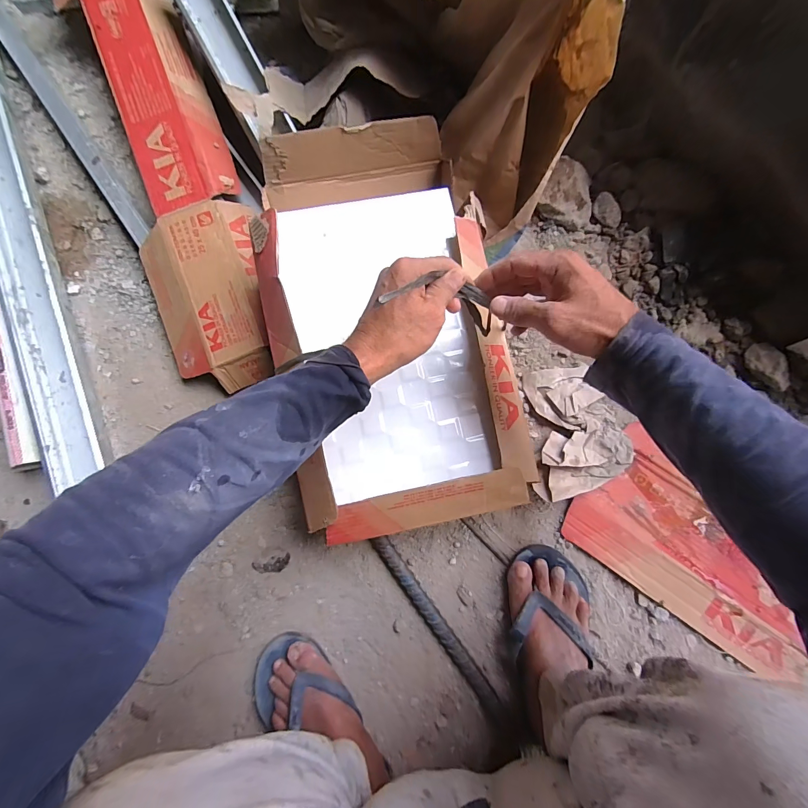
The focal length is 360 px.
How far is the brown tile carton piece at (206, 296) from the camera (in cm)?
55.7
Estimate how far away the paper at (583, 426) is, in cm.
51.8
